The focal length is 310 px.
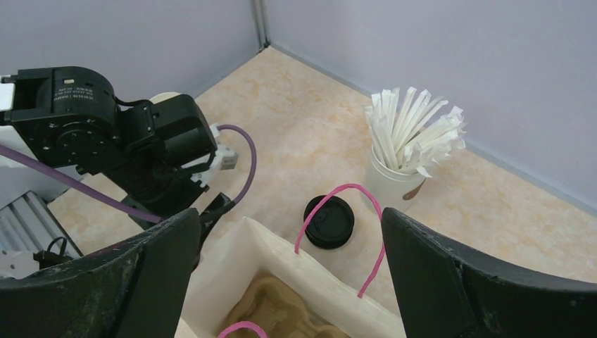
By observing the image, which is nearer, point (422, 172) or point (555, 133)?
point (422, 172)

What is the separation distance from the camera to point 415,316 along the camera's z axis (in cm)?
10.6

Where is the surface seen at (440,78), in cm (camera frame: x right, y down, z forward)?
(30.5, -19.9, 65.2)

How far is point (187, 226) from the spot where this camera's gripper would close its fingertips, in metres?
0.05

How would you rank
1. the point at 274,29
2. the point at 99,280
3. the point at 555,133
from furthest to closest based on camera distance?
the point at 274,29, the point at 555,133, the point at 99,280

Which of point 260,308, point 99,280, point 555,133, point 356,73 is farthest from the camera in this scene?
point 356,73

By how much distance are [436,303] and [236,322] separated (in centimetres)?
41.0

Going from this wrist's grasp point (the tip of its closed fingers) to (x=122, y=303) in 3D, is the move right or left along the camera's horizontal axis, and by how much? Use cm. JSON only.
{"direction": "left", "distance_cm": 4.3}

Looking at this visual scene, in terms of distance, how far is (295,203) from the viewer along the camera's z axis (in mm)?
631

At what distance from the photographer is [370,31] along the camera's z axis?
2.269 ft

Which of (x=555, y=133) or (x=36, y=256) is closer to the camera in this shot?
(x=36, y=256)

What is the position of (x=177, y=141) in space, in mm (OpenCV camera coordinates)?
(-125, -31, 313)

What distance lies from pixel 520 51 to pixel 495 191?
273mm

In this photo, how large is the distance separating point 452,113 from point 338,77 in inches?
17.35

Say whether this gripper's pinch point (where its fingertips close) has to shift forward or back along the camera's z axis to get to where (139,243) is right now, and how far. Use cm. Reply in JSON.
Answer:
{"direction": "back", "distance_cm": 5.6}

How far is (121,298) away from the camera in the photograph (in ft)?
0.26

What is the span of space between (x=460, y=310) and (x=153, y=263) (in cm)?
9.1

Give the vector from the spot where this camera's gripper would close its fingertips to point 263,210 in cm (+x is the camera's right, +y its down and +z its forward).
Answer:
(-6.8, 6.0, 47.7)

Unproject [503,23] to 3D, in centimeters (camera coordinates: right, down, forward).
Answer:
(34.5, -24.9, 50.8)

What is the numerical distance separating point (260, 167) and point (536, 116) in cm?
55.6

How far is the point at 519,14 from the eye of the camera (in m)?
0.48

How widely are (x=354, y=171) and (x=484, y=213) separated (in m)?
0.27

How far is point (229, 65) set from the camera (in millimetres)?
922

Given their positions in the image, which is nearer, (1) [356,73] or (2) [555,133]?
(2) [555,133]

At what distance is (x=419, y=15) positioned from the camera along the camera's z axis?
0.59 meters

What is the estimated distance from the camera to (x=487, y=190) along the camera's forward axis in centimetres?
63.0

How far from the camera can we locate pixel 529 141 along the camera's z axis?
2.007ft
